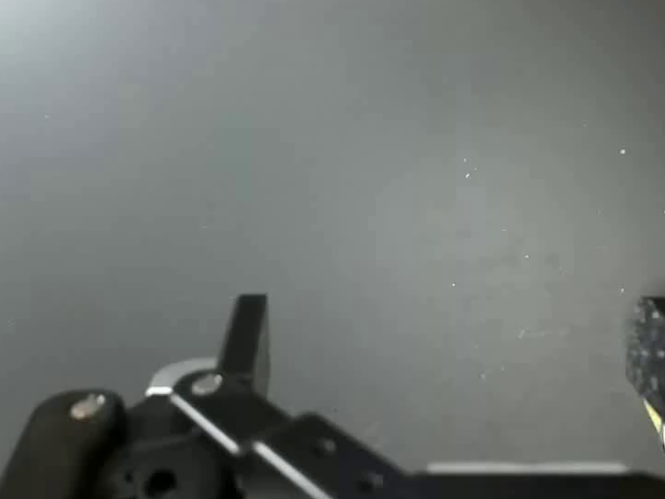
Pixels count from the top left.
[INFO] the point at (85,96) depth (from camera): 0.60 m.
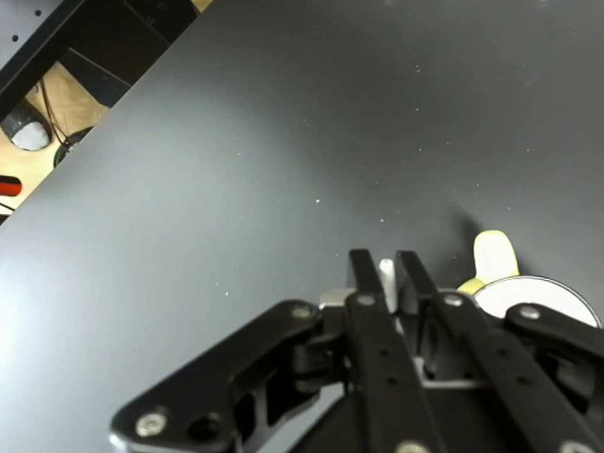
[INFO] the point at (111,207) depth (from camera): 0.45 m.
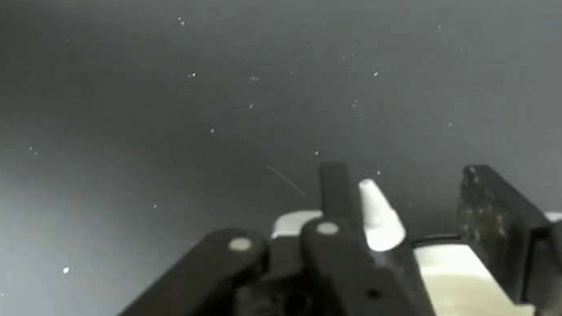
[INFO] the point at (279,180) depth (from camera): 0.29 m.
